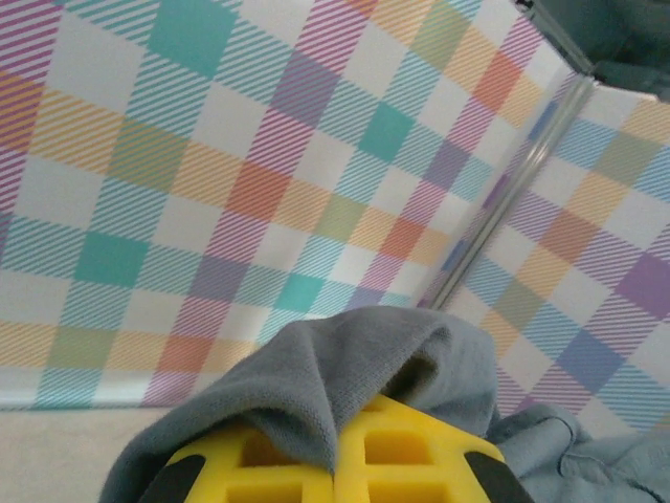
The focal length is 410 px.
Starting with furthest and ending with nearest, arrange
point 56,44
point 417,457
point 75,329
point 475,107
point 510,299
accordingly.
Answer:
point 510,299, point 475,107, point 75,329, point 56,44, point 417,457

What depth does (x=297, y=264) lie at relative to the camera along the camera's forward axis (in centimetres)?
78.6

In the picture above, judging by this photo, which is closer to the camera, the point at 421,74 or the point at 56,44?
the point at 56,44

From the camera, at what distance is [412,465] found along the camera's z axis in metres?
0.060

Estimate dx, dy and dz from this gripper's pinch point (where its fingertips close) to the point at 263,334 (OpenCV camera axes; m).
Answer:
(-0.135, 0.132, 0.750)

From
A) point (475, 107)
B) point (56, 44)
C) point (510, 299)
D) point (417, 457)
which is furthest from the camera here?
point (510, 299)

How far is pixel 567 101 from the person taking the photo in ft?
2.771

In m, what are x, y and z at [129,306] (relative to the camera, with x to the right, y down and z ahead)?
(-0.328, 0.088, 0.672)

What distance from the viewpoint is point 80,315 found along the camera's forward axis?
64.1cm

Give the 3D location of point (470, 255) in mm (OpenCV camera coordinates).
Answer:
(336, 5, 974)

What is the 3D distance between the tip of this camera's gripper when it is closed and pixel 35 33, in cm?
55.3

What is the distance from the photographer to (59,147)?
51.3 centimetres

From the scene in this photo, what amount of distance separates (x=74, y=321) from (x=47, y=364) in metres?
0.092

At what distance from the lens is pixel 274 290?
0.795 metres

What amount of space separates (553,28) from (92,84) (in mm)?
794

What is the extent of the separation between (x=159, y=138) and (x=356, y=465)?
582 millimetres

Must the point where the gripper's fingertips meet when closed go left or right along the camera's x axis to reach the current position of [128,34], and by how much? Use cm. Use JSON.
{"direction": "left", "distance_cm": 23.9}

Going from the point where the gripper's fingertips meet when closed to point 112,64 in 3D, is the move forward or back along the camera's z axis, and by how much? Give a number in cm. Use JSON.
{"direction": "forward", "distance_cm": 39.9}

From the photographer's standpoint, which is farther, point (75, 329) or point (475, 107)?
point (475, 107)

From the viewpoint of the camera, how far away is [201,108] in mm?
562

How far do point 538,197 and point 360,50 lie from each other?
0.523 metres

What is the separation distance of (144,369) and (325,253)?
397 mm

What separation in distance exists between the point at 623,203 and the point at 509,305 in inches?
11.55

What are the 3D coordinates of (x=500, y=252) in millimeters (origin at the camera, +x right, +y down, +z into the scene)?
(393, -2, 936)

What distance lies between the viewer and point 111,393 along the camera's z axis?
29.34 inches

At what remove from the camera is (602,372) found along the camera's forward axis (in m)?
0.737

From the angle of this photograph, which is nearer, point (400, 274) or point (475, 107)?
point (475, 107)
